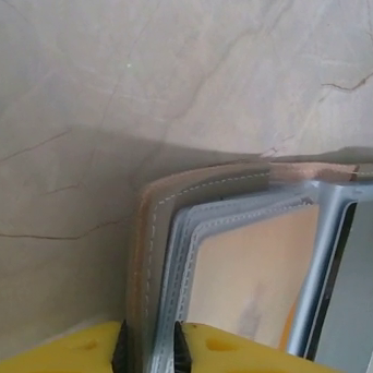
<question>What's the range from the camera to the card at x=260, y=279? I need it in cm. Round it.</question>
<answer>13 centimetres.</answer>
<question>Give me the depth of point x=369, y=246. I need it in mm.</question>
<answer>159 millimetres.</answer>
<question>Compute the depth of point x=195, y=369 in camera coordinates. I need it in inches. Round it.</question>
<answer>3 inches.</answer>
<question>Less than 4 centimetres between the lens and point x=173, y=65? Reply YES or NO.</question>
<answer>NO.</answer>
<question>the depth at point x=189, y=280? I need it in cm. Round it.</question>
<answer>10 centimetres.</answer>
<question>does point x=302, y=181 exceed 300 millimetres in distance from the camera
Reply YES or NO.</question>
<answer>NO.</answer>
